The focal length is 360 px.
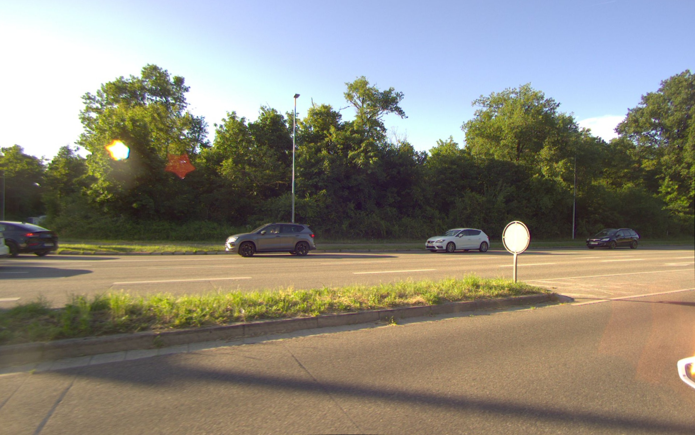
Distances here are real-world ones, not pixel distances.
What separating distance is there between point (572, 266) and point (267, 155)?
25.4 meters

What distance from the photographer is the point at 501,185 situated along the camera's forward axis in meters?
34.3

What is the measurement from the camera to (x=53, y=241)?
15.3 meters

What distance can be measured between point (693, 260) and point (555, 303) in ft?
45.9

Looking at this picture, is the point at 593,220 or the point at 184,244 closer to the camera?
the point at 184,244

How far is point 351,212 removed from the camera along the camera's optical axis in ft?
94.1

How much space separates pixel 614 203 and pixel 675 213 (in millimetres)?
13669

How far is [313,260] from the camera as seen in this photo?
46.3ft

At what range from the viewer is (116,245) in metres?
18.2

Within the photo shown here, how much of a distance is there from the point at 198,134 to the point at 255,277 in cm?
4089

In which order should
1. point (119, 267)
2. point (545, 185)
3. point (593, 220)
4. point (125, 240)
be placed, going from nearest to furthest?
point (119, 267) → point (125, 240) → point (545, 185) → point (593, 220)

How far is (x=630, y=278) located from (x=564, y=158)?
29.3 metres

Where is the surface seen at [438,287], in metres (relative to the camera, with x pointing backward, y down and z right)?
(-6.81, 1.24, 1.69)

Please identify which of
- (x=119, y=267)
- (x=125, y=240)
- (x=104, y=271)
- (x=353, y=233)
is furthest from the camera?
(x=353, y=233)

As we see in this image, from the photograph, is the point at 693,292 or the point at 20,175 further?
the point at 20,175

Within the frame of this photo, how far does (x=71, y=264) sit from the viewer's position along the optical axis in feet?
38.1

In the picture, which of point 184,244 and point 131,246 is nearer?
point 131,246

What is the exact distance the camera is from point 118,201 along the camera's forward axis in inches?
952

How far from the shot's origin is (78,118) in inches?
1724

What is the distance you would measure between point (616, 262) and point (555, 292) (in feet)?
28.1

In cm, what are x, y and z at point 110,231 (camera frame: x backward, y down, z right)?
(-2390, 72, -1607)

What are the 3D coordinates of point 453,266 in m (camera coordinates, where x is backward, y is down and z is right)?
(-12.26, 1.54, 3.54)

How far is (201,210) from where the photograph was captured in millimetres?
28221
